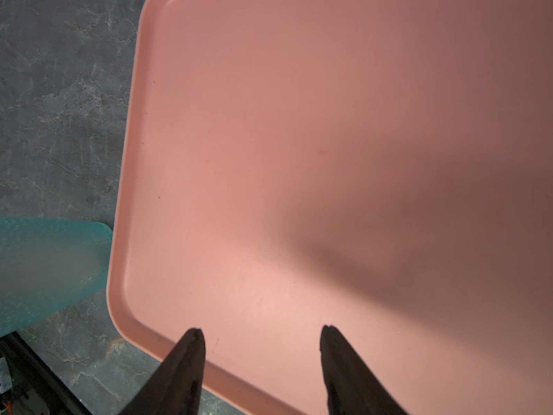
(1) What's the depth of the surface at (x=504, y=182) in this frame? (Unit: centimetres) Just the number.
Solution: 11.9
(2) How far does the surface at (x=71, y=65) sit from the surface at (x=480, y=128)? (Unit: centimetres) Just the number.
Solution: 33.8
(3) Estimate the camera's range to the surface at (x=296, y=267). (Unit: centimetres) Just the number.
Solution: 15.1
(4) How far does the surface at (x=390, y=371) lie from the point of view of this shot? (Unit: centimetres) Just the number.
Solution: 13.7
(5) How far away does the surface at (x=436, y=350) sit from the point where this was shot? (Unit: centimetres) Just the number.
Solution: 13.0
